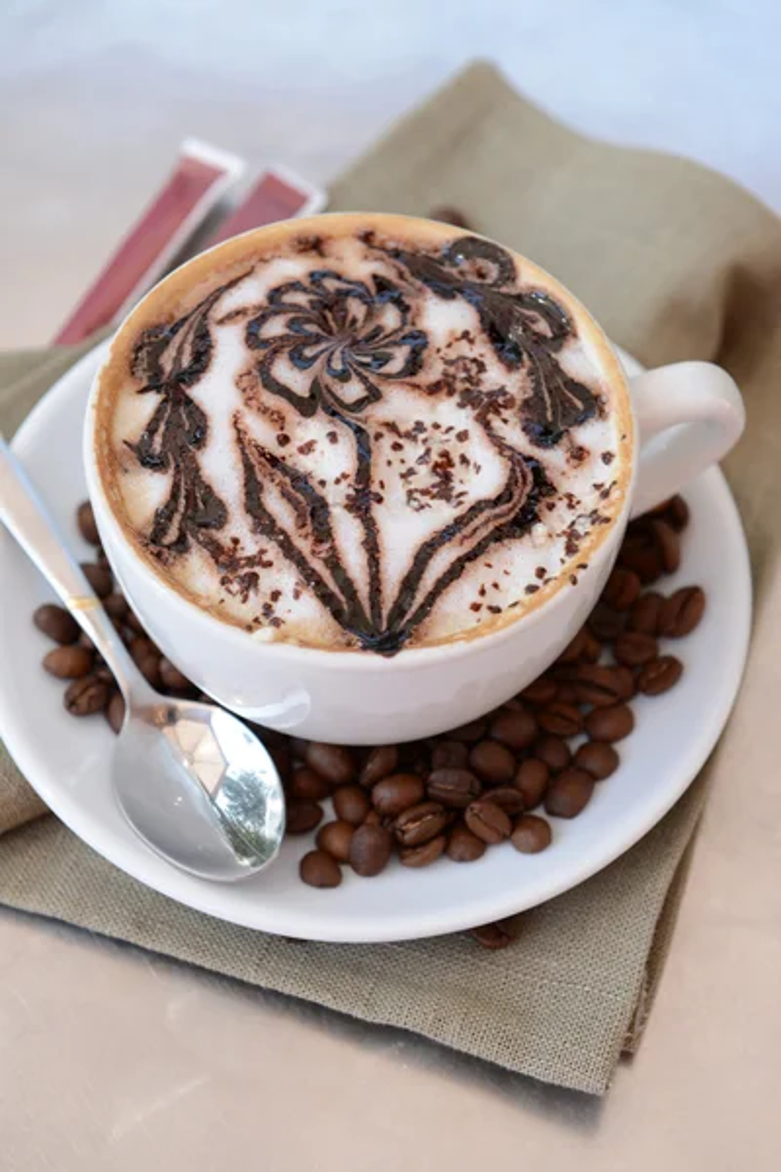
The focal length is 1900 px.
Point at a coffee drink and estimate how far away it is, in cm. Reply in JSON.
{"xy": [362, 434], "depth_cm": 34.7}
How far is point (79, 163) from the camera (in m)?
0.538
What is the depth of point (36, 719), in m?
0.361
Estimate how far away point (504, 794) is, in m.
0.356
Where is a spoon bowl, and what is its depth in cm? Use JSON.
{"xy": [198, 788], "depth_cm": 35.7}
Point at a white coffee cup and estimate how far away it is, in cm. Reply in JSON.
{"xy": [430, 672], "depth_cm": 32.6}
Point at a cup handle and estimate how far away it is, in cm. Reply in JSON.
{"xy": [682, 426], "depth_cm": 37.5}
